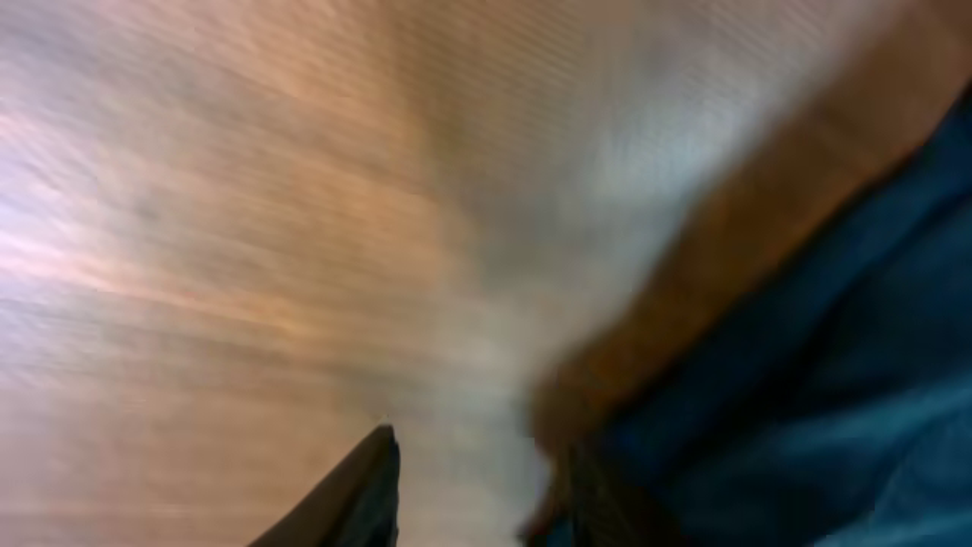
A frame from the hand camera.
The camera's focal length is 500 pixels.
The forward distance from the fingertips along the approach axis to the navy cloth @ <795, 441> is 6.0 cm.
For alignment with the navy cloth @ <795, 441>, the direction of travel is right.
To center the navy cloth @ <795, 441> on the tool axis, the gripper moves 11.0 cm right and 5.8 cm down.
